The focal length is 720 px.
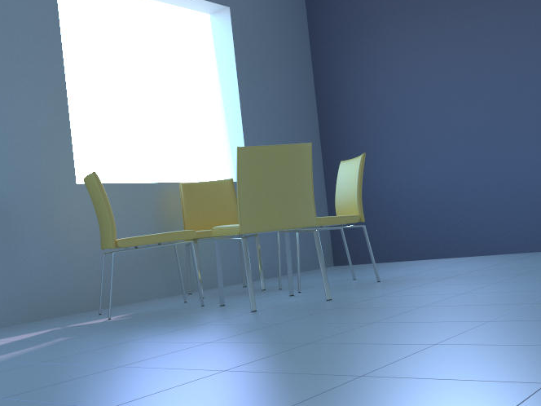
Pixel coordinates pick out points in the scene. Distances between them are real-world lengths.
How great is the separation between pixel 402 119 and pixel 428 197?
2.08ft

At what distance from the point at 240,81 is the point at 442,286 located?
2.60 m

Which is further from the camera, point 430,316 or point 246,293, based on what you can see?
point 246,293

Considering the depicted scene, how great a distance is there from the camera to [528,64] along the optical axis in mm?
4902

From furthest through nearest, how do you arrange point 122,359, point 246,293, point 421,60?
point 421,60, point 246,293, point 122,359

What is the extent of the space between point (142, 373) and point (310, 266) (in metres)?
3.91

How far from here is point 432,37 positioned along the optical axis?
5.34 metres

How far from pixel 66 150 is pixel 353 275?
5.77ft

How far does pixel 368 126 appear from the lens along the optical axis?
5697 mm

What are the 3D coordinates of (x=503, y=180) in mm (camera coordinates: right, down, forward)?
(1636, -158, 5035)

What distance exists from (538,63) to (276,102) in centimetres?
192

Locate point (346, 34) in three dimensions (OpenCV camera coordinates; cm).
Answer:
(61, -134, 580)

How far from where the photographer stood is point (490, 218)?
16.7ft

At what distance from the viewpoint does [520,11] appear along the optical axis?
4.93m

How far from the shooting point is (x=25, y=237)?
3770 millimetres

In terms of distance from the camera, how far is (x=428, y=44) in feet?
17.6

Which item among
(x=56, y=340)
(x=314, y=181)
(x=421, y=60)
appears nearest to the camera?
(x=56, y=340)

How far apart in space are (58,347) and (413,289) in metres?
1.57

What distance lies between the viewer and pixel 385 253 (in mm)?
5637

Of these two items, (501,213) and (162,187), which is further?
(501,213)

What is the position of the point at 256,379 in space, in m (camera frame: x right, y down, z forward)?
(-0.03, 0.39, 1.59)

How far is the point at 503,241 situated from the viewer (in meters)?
5.04

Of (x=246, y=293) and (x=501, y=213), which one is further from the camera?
(x=501, y=213)
